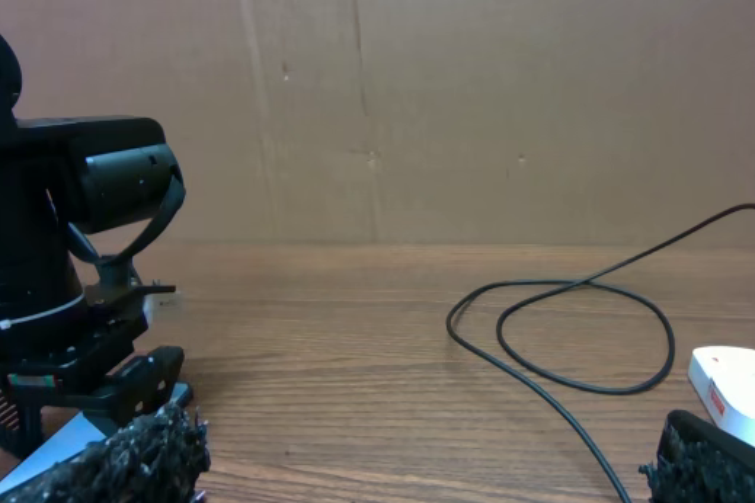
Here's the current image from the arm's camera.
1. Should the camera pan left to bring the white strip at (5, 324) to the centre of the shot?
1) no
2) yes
2
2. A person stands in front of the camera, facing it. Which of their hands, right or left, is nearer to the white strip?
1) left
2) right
2
